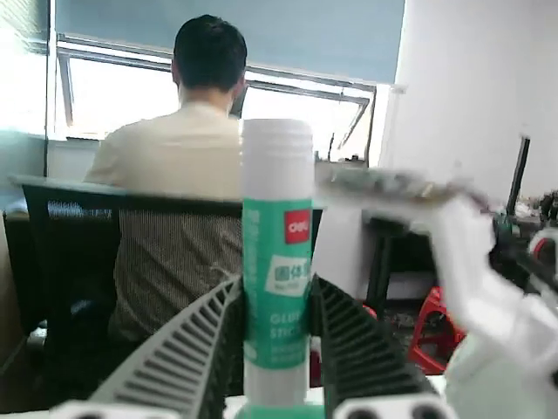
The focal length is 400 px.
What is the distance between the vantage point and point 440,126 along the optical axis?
7.627 ft

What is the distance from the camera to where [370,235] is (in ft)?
7.772

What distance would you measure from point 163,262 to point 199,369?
63.0 centimetres

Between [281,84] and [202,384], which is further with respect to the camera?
[281,84]

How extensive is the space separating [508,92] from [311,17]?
1306 mm

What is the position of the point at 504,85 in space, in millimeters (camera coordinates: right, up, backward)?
(1389, 714, -2362)

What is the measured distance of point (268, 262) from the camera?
4.66 inches

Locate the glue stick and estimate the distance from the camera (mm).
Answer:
[278,261], 118 mm

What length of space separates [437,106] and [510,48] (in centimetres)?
56.5

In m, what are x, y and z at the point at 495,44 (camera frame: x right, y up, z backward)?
(1.300, 0.927, -2.294)

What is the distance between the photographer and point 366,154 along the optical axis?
227.7 centimetres

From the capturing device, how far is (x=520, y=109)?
2418 mm

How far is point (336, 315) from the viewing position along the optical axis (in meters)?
0.109

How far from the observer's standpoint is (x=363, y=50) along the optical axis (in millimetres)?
2090

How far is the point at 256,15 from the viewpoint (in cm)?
193.3

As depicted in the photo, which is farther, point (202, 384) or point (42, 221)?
point (42, 221)

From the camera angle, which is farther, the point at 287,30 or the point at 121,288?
the point at 287,30

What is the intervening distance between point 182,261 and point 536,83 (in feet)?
8.528
